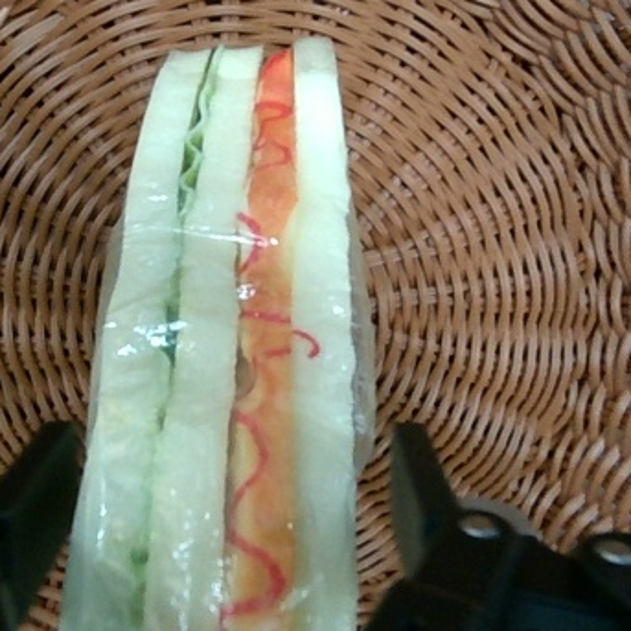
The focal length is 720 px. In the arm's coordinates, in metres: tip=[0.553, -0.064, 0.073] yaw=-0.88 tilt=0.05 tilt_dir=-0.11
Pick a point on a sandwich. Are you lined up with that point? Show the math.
Sandwich: at (232, 398)
Spot straight below the gripper: (239, 449)
Error right in the picture ≈ 0.001 m
Error up in the picture ≈ 0.023 m
Picture right, in the arm's axes = (cos(yaw), sin(yaw)) = (cos(-0.88), sin(-0.88)) = (0.637, -0.771)
Picture up, in the arm's axes = (-sin(yaw), cos(yaw)) = (0.771, 0.637)
Move = error right * picture right + error up * picture up = 0.001 * (0.637, -0.771) + 0.023 * (0.771, 0.637) = (0.018, 0.014) m
Target = tip + move = (0.553, -0.064) + (0.018, 0.014) = (0.571, -0.050) m
Distance to move = sqrt(0.018^2 + 0.014^2) = 0.023 m
Lined up (within 0.02 m)? 0.023 >= 0.02, so no
